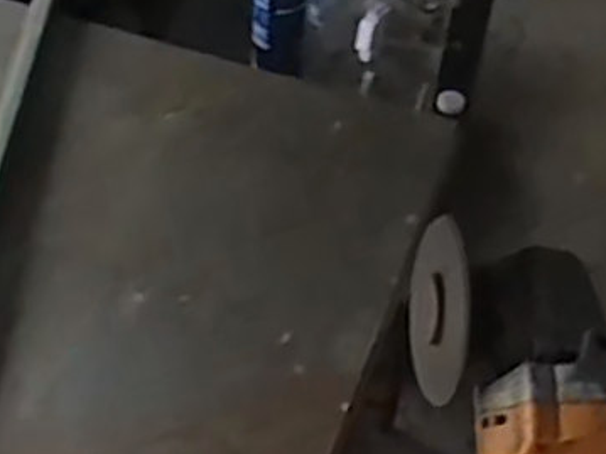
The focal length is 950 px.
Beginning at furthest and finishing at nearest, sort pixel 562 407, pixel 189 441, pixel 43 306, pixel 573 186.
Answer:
pixel 573 186
pixel 43 306
pixel 189 441
pixel 562 407

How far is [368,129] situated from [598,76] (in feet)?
5.234

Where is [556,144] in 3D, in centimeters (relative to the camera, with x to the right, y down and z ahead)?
(53.6, -17.5, 203.1)

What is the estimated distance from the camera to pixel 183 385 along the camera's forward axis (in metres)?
0.726

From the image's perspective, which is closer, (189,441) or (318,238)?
(189,441)

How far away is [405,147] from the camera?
90.7 cm

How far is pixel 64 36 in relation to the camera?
0.969 metres

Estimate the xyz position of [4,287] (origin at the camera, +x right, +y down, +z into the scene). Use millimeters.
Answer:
(-248, 50, 782)

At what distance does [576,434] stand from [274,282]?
457 mm

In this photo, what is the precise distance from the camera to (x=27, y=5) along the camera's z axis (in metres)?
1.022

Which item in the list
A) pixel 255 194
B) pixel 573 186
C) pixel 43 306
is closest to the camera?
pixel 43 306

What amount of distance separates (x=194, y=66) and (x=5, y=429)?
0.419m

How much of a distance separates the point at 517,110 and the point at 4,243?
1.582 m

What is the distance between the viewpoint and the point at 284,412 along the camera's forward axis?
0.716 m

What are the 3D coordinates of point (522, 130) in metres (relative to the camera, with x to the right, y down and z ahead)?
(0.481, -0.211, 2.103)

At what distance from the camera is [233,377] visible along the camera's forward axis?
0.731 metres

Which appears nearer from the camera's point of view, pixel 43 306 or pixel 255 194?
pixel 43 306

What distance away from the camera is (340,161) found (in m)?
0.895

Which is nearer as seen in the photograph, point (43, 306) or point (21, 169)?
point (43, 306)

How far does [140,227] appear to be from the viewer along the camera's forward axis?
827mm

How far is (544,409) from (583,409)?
14mm

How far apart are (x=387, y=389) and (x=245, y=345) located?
2.061 ft

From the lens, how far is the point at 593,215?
1860mm
